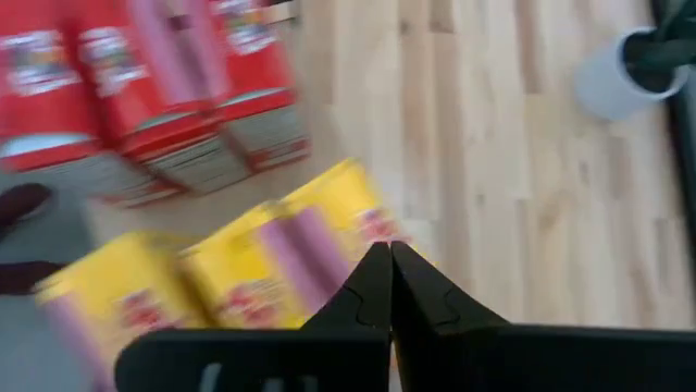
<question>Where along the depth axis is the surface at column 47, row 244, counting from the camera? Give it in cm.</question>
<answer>The depth is 115.7 cm.</answer>
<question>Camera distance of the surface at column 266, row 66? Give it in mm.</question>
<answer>153 mm, roughly.</answer>
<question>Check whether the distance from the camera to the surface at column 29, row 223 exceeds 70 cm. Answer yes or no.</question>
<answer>Yes.</answer>
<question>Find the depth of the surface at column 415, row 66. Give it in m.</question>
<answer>I'd say 0.472 m.</answer>
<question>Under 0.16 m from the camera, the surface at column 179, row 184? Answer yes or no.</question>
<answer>No.</answer>
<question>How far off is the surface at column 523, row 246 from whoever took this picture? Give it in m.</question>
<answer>I'd estimate 0.449 m.</answer>
